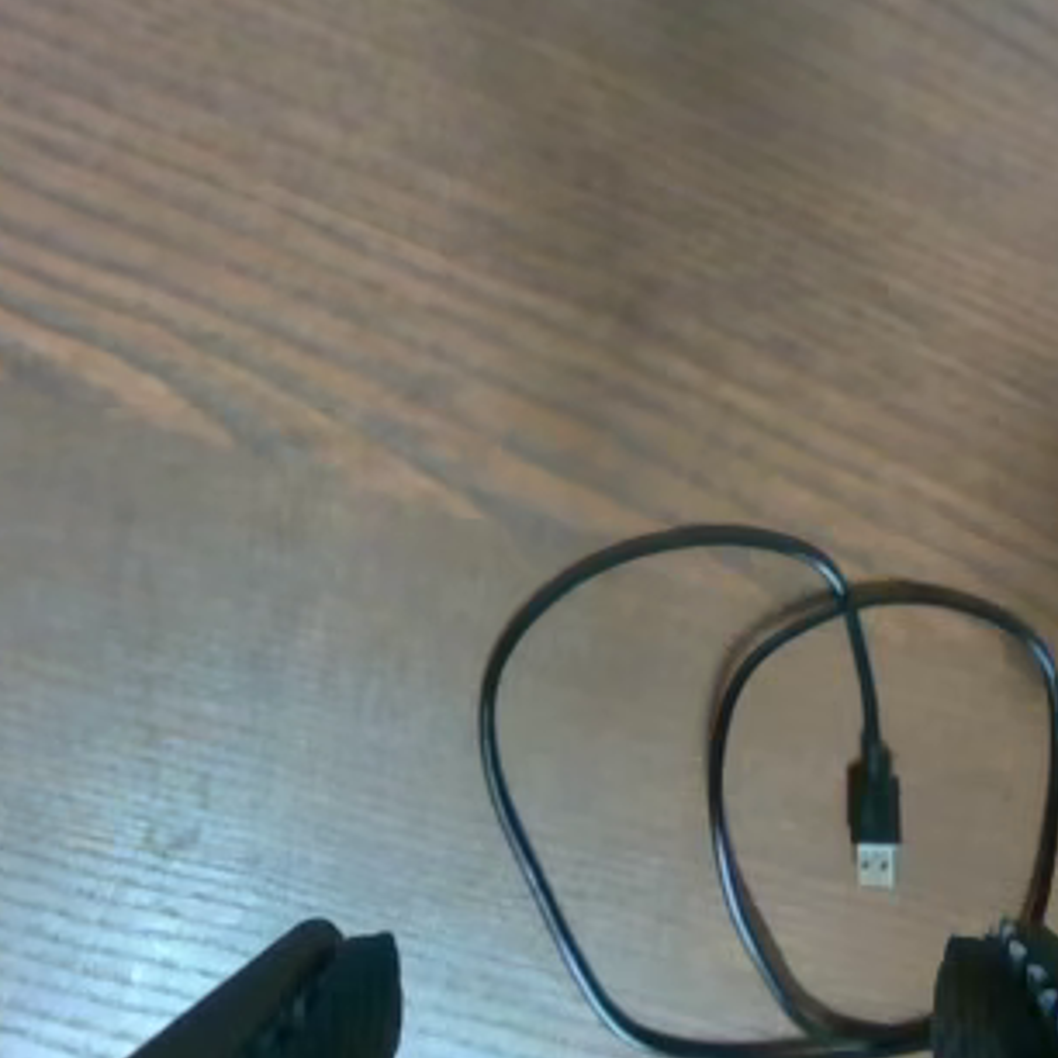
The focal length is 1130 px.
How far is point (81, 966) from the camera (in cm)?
30.0
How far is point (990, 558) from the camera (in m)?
0.361
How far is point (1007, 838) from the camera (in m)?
0.362
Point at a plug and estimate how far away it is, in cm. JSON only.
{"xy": [869, 783], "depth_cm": 34.7}
